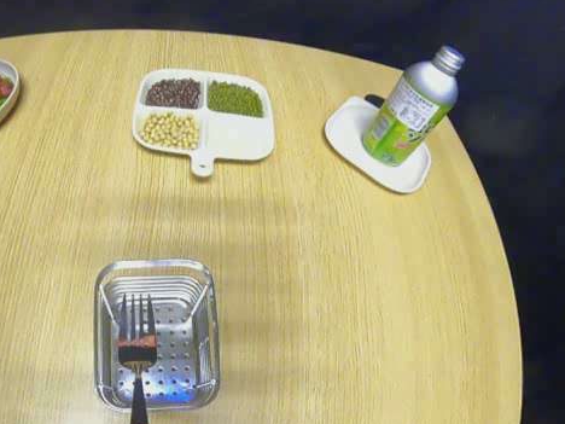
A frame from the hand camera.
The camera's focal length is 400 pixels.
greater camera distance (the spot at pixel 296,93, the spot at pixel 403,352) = The spot at pixel 296,93.
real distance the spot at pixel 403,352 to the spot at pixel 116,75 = 0.493 m.
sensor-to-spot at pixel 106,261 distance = 0.318 m.
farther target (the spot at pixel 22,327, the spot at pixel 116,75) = The spot at pixel 116,75.
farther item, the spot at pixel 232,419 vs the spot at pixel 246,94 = The spot at pixel 246,94.
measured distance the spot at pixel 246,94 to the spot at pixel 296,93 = 0.082 m.
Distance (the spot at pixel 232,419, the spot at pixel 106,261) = 0.191 m.
